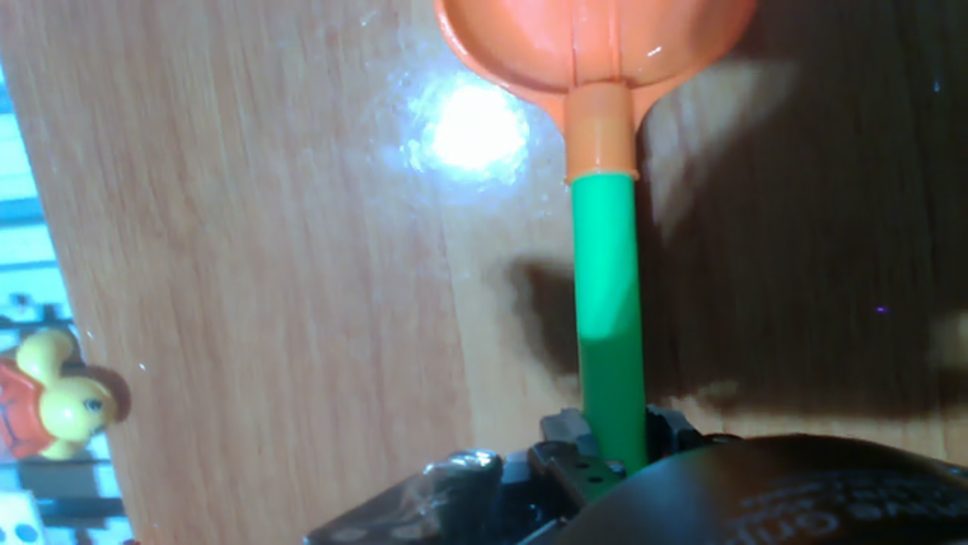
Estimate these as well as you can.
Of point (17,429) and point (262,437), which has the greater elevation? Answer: point (17,429)
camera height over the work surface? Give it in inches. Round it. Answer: approx. 10 inches
